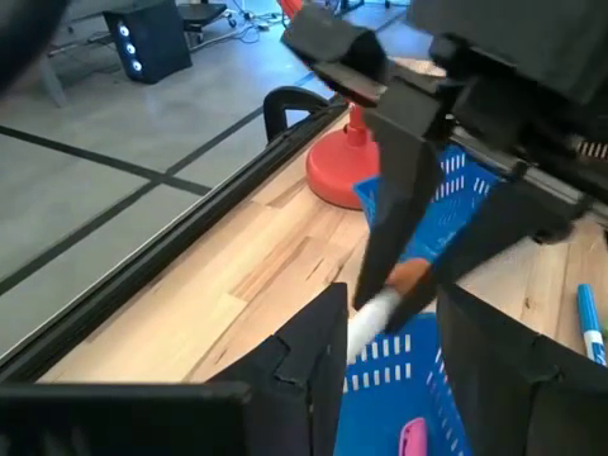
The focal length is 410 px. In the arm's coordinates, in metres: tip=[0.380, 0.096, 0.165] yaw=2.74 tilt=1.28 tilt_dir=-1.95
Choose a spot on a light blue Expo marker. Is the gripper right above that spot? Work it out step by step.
Light blue Expo marker: at (589, 321)
Spot straight below the gripper: below the image
Error right in the image ~ 0.145 m
Error up in the image ~ 0.124 m
Image right, in the arm's axes = (cos(yaw), sin(yaw)) = (cos(2.74), sin(2.74)) = (-0.920, 0.391)
Image up, in the arm's axes = (-sin(yaw), cos(yaw)) = (-0.391, -0.920)
Move = error right * image right + error up * image up = 0.145 * (-0.920, 0.391) + 0.124 * (-0.391, -0.920) = (-0.182, -0.057) m
New position = tip + move = (0.380, 0.096) + (-0.182, -0.057) = (0.198, 0.039) m
Distance to move = sqrt((-0.182)**2 + (-0.057)**2) = 0.191 m
Lined up (within 0.02 m)? 0.191 >= 0.02, so no
